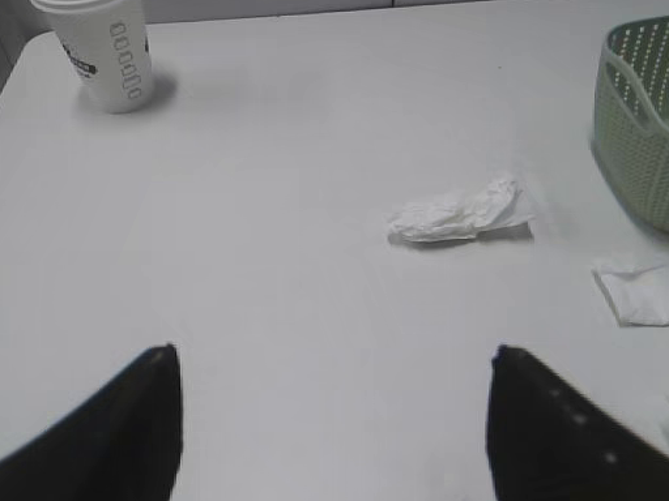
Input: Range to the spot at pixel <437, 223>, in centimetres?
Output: 45.2
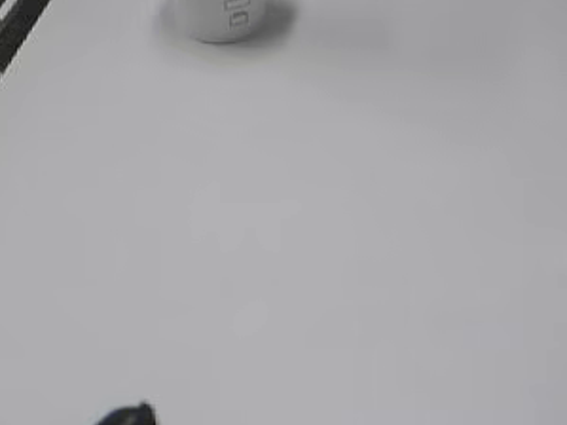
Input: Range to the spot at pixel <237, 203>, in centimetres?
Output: 50.0
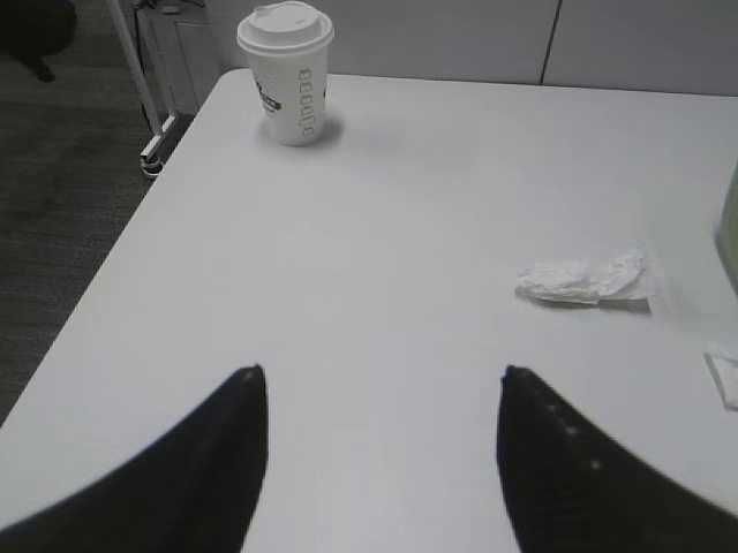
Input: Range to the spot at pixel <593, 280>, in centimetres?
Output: 44.5
